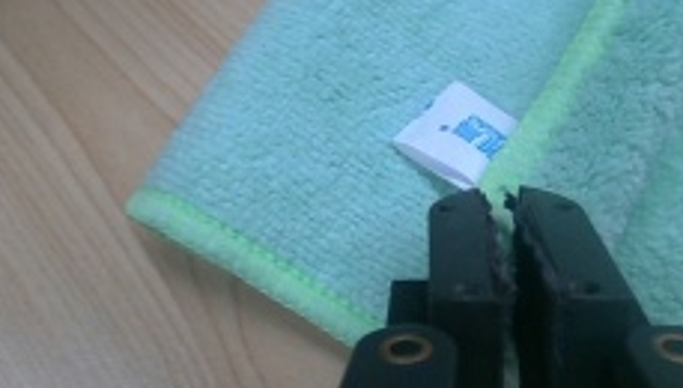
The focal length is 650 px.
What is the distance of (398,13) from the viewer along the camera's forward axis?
0.157 meters

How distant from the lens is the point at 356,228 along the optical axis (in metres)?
0.128

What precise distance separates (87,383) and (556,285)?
0.107m

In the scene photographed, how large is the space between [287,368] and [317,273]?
0.024m

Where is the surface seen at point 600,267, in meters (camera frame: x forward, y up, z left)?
(0.076, -0.009, -0.032)

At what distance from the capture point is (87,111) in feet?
0.565

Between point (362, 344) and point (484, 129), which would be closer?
point (362, 344)

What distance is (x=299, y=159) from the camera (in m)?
0.139

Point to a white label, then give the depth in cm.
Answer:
[457,132], 13.5 cm

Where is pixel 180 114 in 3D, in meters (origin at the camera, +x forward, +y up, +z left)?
(0.166, 0.019, 0.038)

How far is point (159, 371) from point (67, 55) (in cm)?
9.0

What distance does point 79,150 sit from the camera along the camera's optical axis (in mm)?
168

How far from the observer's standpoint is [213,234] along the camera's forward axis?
13.2cm

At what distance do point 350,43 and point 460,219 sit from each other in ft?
0.244

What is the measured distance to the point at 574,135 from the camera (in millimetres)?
122

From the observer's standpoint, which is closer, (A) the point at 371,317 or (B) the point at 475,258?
(B) the point at 475,258

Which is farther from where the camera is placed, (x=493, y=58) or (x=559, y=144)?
(x=493, y=58)

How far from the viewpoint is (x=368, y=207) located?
0.130 m
